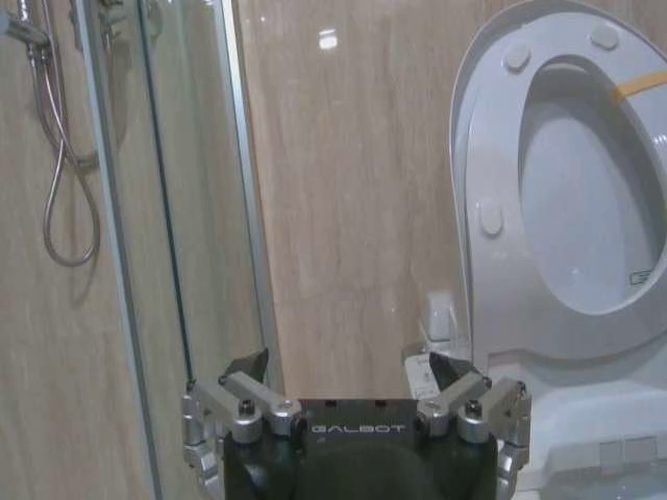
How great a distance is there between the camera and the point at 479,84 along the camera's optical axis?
558 millimetres

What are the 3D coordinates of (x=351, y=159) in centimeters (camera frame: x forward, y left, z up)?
(88.6, -4.3, 18.6)

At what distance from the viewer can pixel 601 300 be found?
0.544 m

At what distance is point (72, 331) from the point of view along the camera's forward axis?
91.3cm

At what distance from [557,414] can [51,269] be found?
119.6cm

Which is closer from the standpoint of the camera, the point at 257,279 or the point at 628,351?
the point at 628,351

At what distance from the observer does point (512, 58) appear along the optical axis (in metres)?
0.551

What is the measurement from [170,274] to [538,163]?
24.24 inches

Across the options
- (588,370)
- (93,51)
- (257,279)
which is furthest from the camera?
(257,279)

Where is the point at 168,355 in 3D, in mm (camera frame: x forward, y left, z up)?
(465, 231, -106)

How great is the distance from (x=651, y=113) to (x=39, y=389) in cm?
144.0

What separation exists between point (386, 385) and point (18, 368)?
3.312 ft

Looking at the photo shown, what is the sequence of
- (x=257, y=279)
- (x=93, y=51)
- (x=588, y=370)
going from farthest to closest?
(x=257, y=279), (x=588, y=370), (x=93, y=51)

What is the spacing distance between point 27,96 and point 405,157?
101.7 cm

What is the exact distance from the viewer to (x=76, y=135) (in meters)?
0.876

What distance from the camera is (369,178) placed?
0.884 m

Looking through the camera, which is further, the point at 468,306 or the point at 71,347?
the point at 71,347

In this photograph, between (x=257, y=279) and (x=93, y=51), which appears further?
(x=257, y=279)

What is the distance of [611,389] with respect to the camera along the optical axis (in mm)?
505

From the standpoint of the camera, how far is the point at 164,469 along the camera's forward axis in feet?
1.422

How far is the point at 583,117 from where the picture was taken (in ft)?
1.874

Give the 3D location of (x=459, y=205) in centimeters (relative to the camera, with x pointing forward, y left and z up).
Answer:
(52.4, -19.4, 5.7)

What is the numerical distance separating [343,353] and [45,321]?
0.818 m
